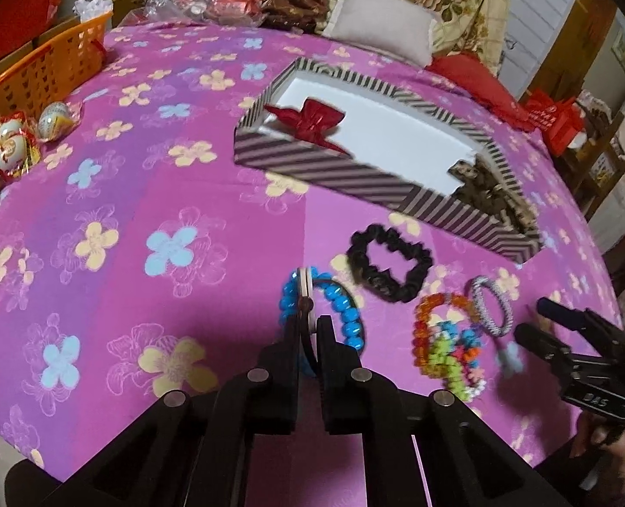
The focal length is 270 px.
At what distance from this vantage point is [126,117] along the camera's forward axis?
0.221m

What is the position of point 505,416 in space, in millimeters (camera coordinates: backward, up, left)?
(-145, -131, -159)

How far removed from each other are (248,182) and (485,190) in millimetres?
259

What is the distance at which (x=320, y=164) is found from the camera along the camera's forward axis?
19.7cm

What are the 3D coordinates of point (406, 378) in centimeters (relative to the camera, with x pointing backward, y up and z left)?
(-15.0, -7.9, -6.0)

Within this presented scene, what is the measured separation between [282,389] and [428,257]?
0.529 ft

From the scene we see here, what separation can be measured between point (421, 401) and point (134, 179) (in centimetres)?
23.8

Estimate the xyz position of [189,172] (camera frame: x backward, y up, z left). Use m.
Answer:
(-0.196, 0.067, 0.100)

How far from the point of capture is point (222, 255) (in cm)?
16.6

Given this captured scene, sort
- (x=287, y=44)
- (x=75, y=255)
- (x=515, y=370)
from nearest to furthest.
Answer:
(x=75, y=255) < (x=515, y=370) < (x=287, y=44)

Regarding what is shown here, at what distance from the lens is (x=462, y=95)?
22.86 inches

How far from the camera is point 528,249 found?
216mm

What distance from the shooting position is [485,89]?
605mm

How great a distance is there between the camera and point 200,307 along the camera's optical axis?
145 mm

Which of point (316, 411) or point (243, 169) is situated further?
point (243, 169)

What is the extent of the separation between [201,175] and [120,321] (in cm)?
12.8

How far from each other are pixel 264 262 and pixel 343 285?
0.173 feet

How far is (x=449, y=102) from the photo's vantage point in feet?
1.592

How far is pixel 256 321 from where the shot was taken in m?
0.149

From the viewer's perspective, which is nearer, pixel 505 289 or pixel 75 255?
pixel 75 255

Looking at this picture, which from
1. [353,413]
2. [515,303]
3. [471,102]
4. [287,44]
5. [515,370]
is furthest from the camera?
[471,102]

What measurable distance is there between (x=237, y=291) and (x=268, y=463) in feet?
0.336

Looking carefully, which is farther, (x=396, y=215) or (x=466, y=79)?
(x=466, y=79)
